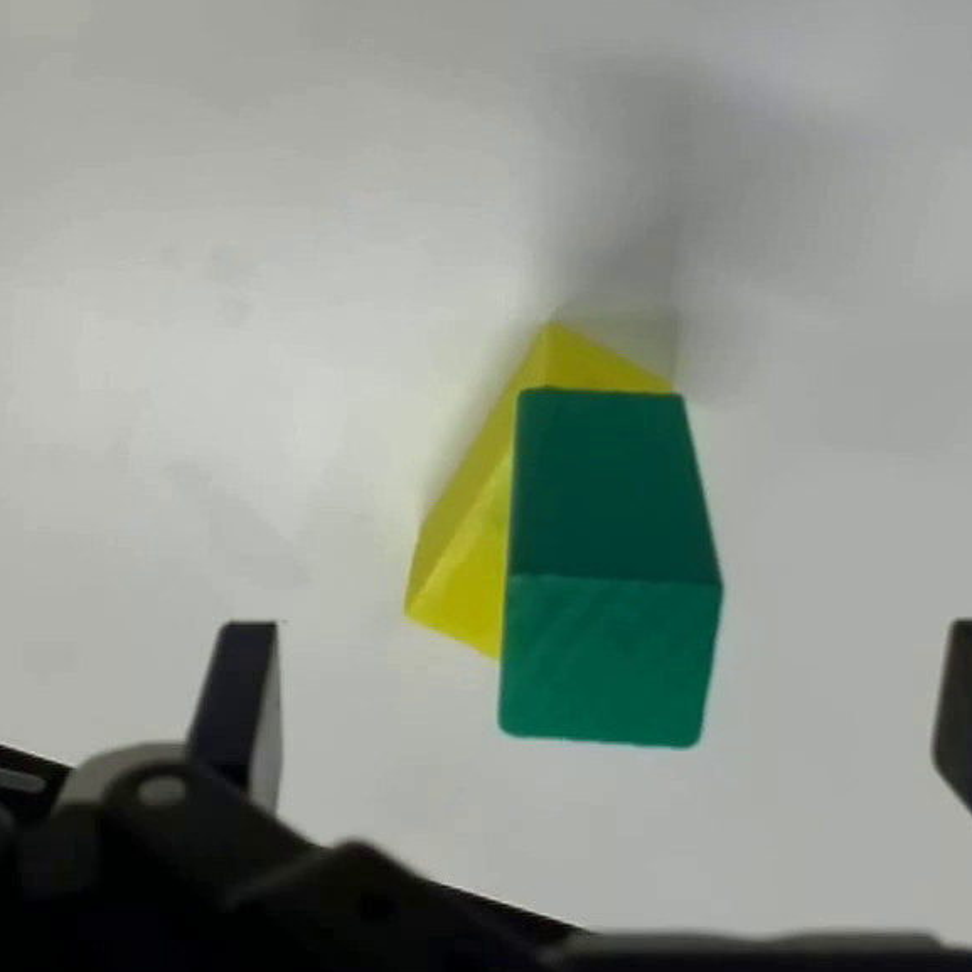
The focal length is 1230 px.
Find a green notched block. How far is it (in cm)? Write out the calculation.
Position in the image: (617, 593)
Endpoints: (509, 560), (720, 574)
Size in the image = √((720 − 509)² + (574 − 560)²) = 211 px
Physical size ≈ 2.9 cm
Distance from the camera = focal length × physical size / size in the image = 1230 × 2.9 / 211 = 16.9 cm
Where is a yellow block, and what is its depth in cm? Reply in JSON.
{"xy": [460, 560], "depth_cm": 24.0}
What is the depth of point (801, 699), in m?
0.285
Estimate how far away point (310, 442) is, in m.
0.265
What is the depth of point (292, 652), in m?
0.294
